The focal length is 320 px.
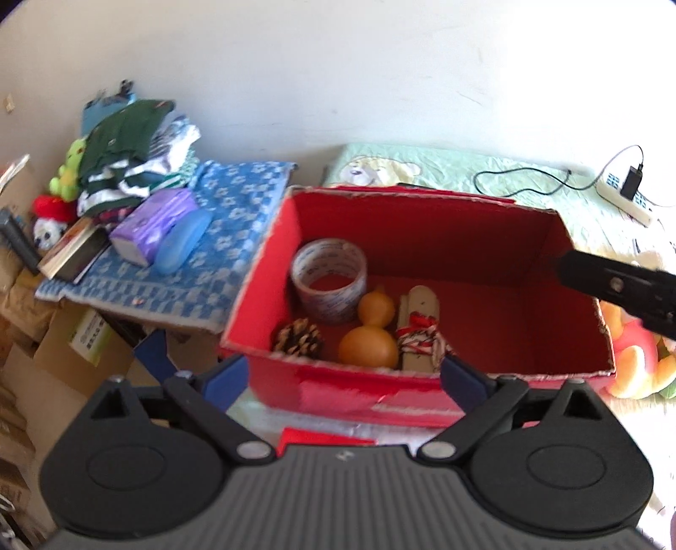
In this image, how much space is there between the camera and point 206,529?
0.118 ft

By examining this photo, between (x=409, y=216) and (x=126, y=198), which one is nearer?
(x=409, y=216)

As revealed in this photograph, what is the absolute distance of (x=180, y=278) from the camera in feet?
1.468

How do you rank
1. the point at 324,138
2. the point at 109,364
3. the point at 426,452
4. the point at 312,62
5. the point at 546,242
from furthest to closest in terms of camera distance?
the point at 109,364 → the point at 324,138 → the point at 312,62 → the point at 546,242 → the point at 426,452

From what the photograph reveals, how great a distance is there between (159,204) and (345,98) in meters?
0.387

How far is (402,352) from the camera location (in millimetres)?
310

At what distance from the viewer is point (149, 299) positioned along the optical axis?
423mm

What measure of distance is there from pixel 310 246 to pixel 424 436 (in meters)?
0.244

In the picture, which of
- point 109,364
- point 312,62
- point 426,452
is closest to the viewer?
point 426,452

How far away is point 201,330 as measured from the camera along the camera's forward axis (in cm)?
39.2

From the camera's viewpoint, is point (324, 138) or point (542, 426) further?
point (324, 138)

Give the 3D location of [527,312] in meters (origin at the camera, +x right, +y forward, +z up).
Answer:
(0.229, 0.343, -0.036)

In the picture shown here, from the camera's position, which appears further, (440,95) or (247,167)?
(247,167)

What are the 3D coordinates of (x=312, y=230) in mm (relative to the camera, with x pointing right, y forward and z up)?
(-39, 370, 63)

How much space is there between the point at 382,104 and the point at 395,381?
0.497m

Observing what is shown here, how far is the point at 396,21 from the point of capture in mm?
368

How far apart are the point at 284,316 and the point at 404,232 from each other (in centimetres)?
16.4

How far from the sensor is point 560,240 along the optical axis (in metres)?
0.273

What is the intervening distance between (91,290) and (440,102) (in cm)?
72.7

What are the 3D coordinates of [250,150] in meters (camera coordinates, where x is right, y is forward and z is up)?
(-0.218, 0.656, 0.307)

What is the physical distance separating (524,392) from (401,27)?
538 mm

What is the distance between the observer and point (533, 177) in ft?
1.858

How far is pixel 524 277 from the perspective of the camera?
35.8cm
